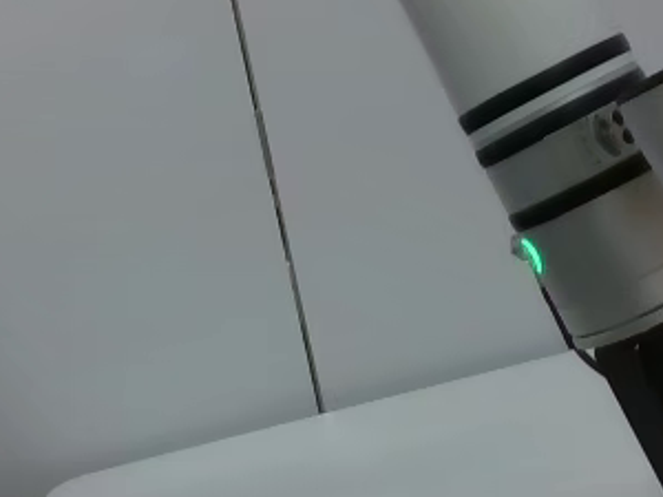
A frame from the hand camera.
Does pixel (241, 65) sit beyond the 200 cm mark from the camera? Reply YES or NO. NO
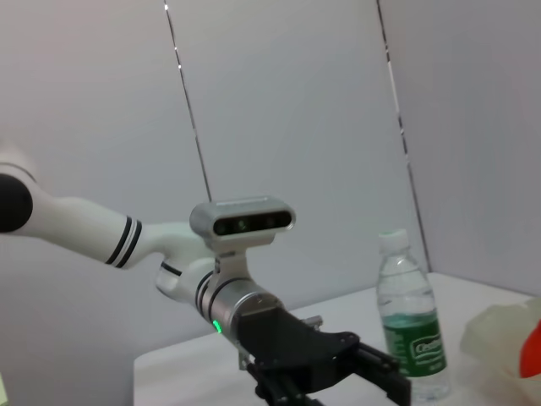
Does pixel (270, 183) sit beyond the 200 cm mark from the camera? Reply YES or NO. NO
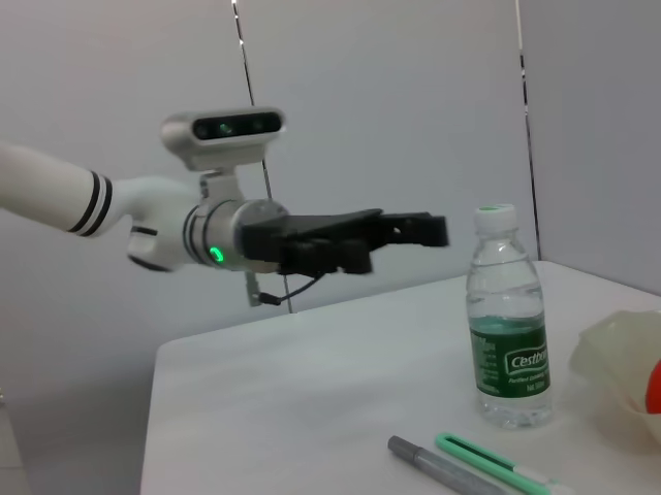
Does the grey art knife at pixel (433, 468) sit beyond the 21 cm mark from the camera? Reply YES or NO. YES
